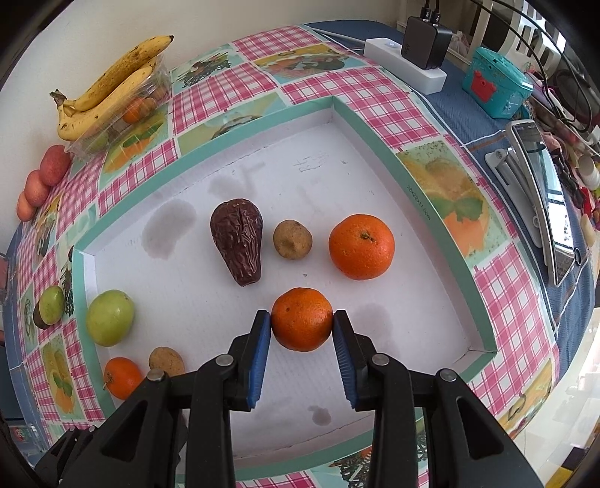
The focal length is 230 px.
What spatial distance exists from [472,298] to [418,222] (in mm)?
62

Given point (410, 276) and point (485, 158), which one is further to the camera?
point (485, 158)

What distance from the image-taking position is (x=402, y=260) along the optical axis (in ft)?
0.458

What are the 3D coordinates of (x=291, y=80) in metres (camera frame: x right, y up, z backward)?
(-0.008, 0.186, -0.188)

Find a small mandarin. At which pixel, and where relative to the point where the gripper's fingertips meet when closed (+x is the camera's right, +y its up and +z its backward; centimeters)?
(301, 318), offset (0.0, 0.8, 2.4)

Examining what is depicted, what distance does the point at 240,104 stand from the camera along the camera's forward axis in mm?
186

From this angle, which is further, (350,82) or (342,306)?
(350,82)

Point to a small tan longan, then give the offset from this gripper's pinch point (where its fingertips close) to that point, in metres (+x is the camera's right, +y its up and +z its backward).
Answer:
(293, 239), offset (-0.005, 0.047, 0.000)

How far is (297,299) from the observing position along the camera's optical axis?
0.111 m

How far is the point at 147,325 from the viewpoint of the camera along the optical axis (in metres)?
0.144

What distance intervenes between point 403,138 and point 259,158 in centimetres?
12.6

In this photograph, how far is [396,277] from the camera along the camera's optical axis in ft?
0.450

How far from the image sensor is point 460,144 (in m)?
0.163

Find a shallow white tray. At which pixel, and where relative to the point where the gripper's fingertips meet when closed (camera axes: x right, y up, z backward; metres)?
[350,159], offset (0.038, 0.112, -0.034)

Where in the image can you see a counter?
(506, 300)

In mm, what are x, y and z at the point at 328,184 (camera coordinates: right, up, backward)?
(21, 52, -159)

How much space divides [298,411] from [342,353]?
6.8cm

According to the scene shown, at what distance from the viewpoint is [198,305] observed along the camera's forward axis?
0.145 meters

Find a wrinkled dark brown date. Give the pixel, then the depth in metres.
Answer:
(237, 240), 0.128 metres

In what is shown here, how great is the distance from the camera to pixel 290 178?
16.3 cm

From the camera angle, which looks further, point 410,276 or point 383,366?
point 410,276

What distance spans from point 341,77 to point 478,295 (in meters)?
0.234
